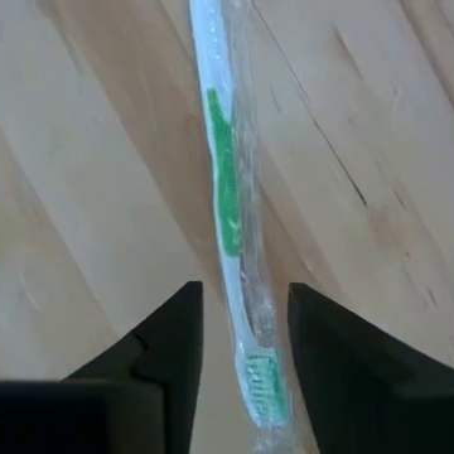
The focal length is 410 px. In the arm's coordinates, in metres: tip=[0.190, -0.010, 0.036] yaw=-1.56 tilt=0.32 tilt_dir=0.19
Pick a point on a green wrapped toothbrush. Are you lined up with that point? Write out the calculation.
Green wrapped toothbrush: at (231, 240)
Going straight down, the gripper lands at: (242, 270)
Gap right in the image ≈ -0.004 m
Gap up in the image ≈ 0.012 m
Image right, in the arm's axes = (cos(yaw), sin(yaw)) = (cos(-1.56), sin(-1.56)) = (0.011, -1.000)
Image up, in the arm's axes = (-sin(yaw), cos(yaw)) = (1.000, 0.011)
Move = gap right · image right + gap up · image up = -0.004 · (0.011, -1.000) + 0.012 · (1.000, 0.011) = (0.012, 0.004) m
New position = tip + move = (0.190, -0.010) + (0.012, 0.004) = (0.202, -0.006) m
Distance to move = √(0.012² + 0.004²) = 0.013 m
Lined up (within 0.02 m)? 0.013 < 0.02, so yes
